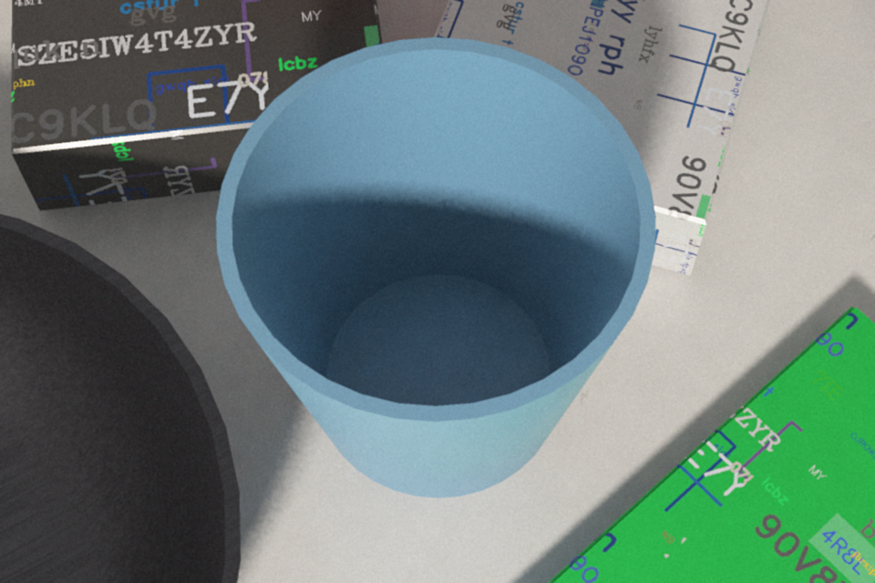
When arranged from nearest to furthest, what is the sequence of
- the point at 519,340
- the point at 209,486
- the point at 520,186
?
the point at 209,486 → the point at 520,186 → the point at 519,340

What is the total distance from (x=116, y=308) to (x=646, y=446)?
12.6cm

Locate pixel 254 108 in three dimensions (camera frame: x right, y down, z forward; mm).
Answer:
(-44, -44, 356)

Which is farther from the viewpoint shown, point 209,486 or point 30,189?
point 30,189

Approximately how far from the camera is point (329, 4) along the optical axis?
0.370m

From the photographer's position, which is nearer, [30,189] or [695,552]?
[695,552]

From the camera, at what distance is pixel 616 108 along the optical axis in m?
0.357

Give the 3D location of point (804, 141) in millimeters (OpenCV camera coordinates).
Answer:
(95, -39, 384)

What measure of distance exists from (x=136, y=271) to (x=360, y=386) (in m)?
0.066

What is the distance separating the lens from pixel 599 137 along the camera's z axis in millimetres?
296

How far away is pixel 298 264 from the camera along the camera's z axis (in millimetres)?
325

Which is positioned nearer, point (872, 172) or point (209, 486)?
point (209, 486)

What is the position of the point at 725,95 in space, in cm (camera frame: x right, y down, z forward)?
(7.0, -4.7, 35.8)

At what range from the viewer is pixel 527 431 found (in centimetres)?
29.4

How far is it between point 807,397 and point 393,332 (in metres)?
0.098

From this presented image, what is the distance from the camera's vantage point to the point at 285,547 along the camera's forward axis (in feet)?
1.104

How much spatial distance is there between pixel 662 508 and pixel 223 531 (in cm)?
10.0

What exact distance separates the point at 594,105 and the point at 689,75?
0.074 m

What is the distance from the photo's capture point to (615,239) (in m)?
0.299

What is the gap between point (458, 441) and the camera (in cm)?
28.3

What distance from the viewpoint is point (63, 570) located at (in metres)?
0.330

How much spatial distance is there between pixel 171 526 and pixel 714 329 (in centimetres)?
13.8

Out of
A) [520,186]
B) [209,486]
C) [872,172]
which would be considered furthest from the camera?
[872,172]
